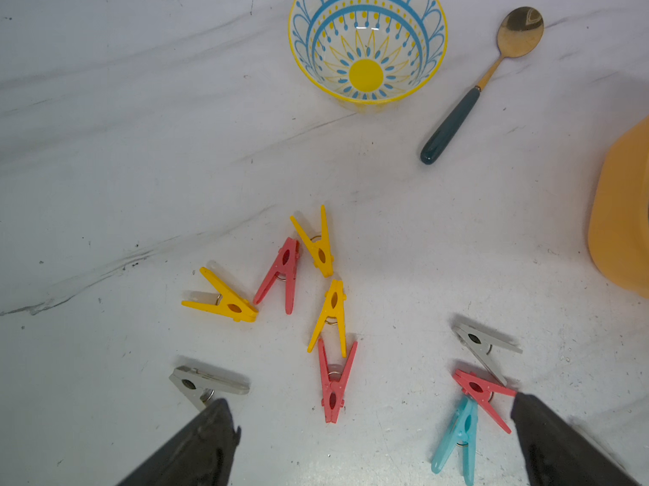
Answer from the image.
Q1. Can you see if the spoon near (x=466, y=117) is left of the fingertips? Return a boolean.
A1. False

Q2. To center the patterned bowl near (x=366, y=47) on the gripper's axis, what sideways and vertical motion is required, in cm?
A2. Right: 0.3 cm and up: 12.1 cm

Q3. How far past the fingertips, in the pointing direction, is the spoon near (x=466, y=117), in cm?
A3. About 22.6 cm

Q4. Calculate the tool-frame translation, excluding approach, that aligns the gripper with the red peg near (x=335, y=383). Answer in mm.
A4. Left: 21 mm and down: 92 mm

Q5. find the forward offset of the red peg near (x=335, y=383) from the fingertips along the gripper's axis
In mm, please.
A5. About 83 mm

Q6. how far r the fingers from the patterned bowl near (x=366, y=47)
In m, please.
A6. About 0.275 m

